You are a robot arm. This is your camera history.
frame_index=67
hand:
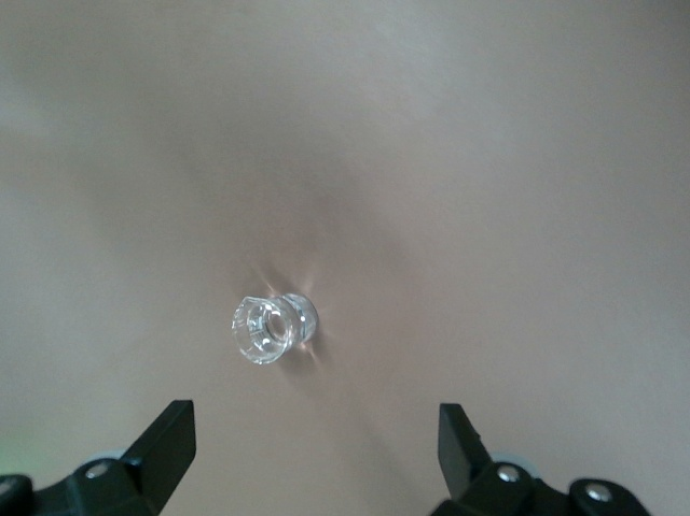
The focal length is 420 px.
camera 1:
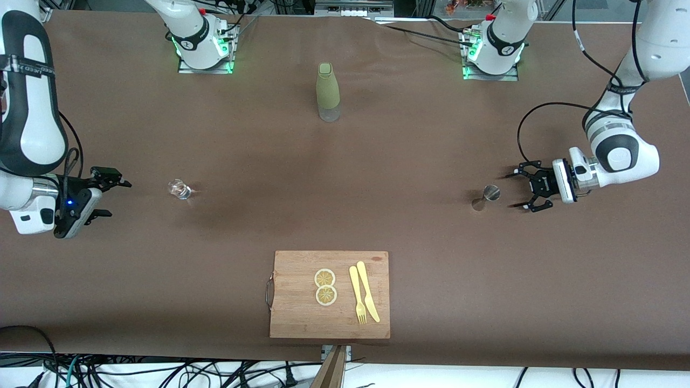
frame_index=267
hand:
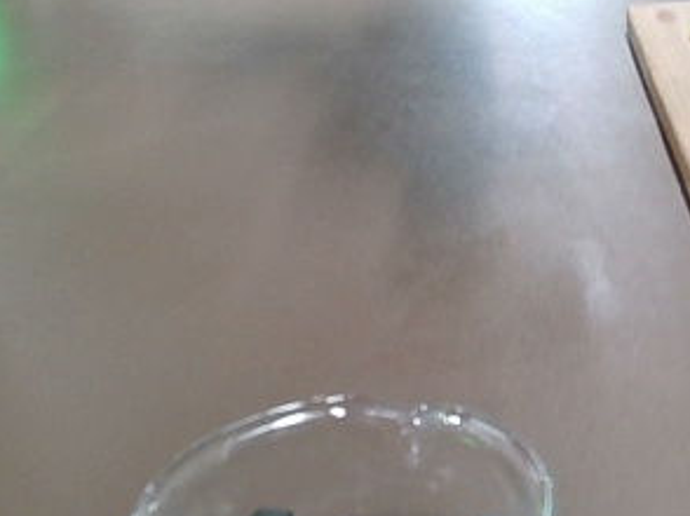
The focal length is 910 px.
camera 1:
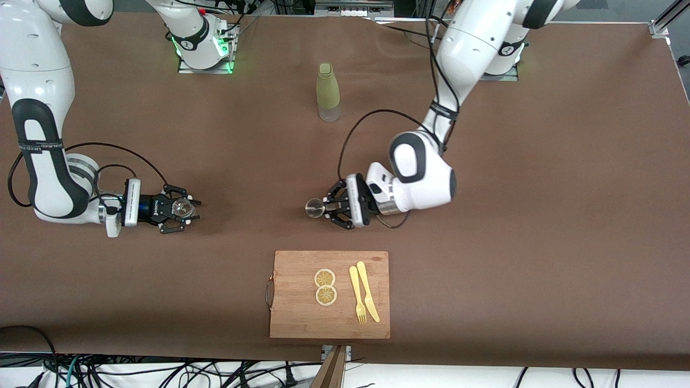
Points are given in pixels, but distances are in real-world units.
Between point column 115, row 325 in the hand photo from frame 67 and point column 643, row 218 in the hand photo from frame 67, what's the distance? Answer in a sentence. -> That's roughly 47.3 centimetres.
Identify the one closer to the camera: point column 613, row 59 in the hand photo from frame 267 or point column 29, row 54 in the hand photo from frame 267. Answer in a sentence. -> Point column 613, row 59 in the hand photo from frame 267 is closest.
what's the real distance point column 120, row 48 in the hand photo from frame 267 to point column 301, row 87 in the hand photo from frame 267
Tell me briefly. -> Close to 21.2 centimetres.
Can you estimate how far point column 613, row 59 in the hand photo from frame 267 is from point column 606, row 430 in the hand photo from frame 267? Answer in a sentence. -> I'd say 35.4 centimetres.
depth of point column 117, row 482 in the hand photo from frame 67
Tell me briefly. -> 9.9 centimetres, roughly.
